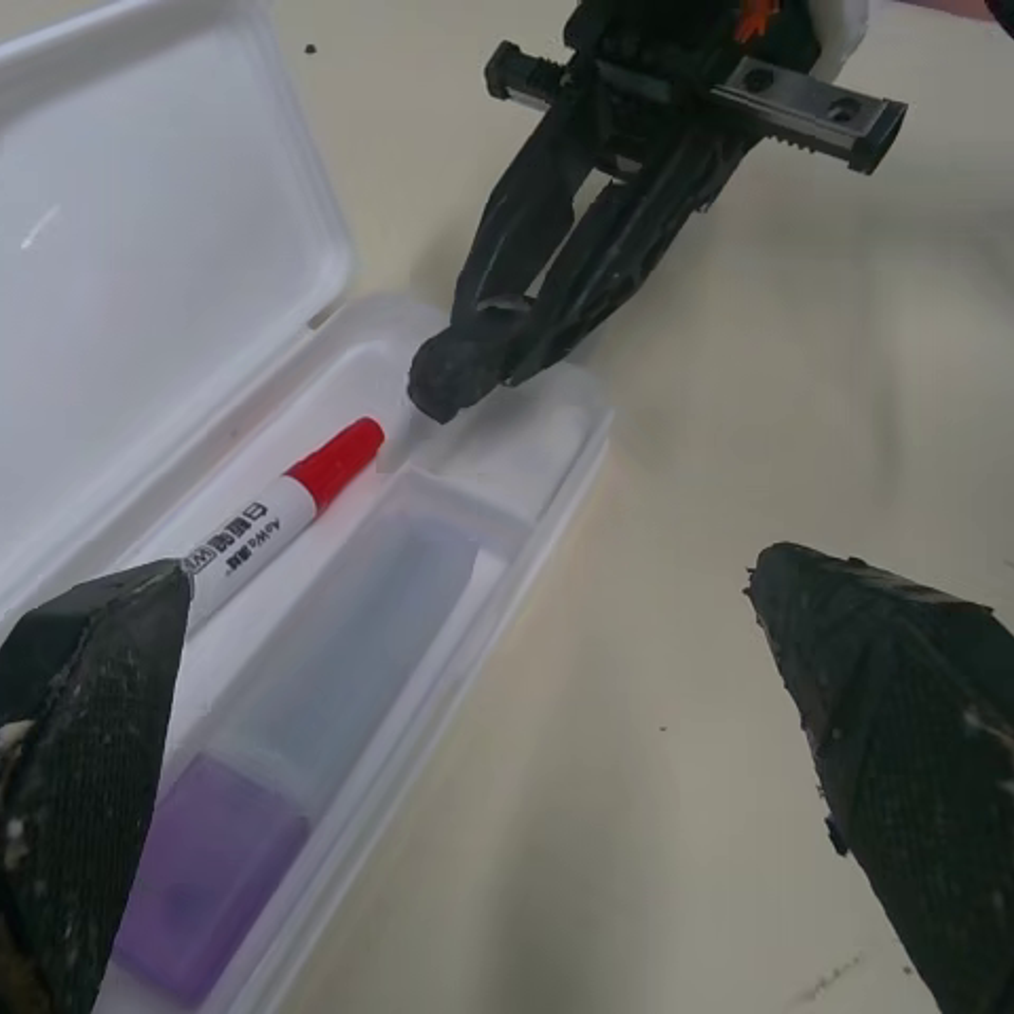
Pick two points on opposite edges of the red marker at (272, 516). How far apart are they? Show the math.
Real size ≈ 1.4 cm
Edge pixels: (256, 498), (293, 539)
Apparent size = √((293 − 256)² + (539 − 498)²) = 55 px
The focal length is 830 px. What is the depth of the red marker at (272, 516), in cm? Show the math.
Depth = focal length × real size ÷ apparent size = 830 × 1.4 ÷ 55 = 21.1 cm
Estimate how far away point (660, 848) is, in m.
0.166
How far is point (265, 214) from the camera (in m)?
0.226
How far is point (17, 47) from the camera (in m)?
0.163
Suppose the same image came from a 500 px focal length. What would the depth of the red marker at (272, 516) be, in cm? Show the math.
Depth = focal length × real size ÷ apparent size = 500 × 1.4 ÷ 55 = 12.7 cm
